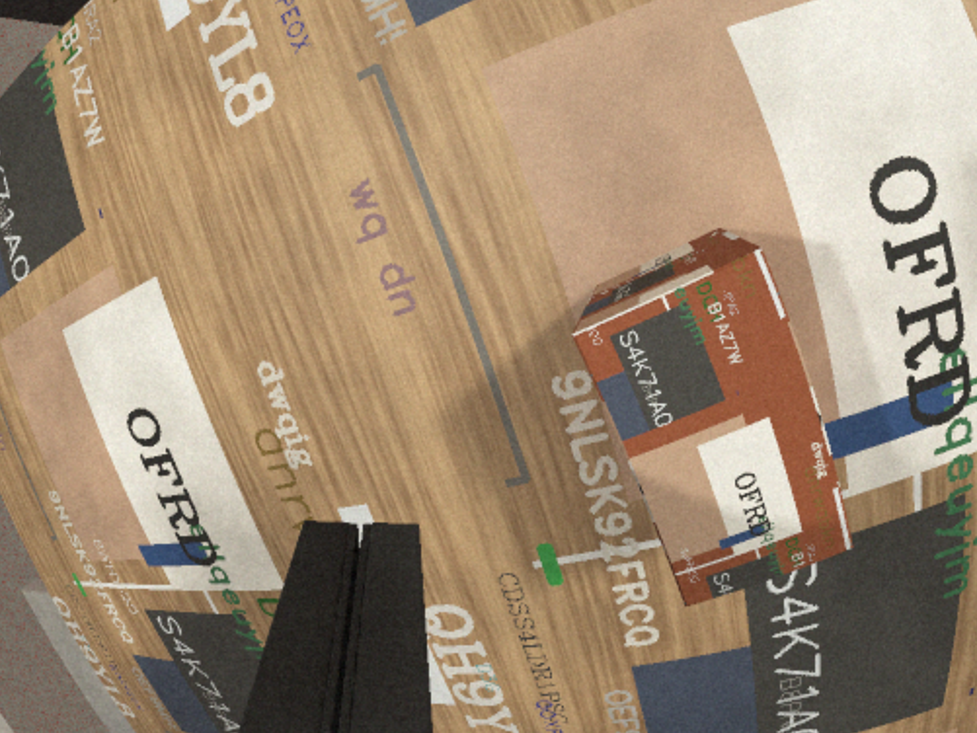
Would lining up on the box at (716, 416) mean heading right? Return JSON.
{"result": true}
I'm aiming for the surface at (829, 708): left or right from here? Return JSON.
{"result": "right"}
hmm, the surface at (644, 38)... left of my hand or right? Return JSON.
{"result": "right"}
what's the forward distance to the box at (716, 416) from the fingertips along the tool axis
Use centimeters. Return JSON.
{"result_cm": 2.9}
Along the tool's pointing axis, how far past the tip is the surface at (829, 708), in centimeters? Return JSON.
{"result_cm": 3.4}
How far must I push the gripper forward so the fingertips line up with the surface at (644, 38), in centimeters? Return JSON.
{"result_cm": 12.1}
